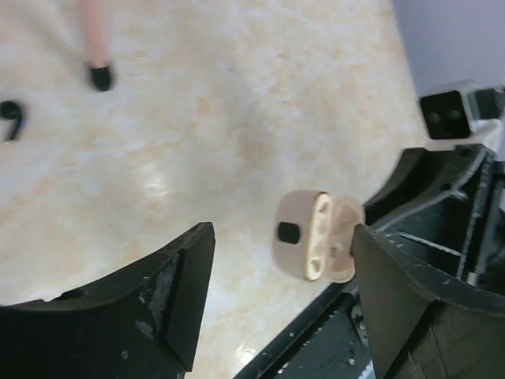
- Checking: how far is the black earbud at <9, 110> from my camera right now, in mm? Leave out the unit.
= 250
- How much approach distance remains between the fingertips and the charging case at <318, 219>, in mm? Leave out the unit.
= 33
- Sideways, where's the black earbud at <9, 110> compared to the fingertips, in mm? Leave out the unit. Count right as positive.
= -202
- Does the direction the gripper faces take it within 20 millimeters of the charging case? Write 1 for yes and 0 for no.
= 0
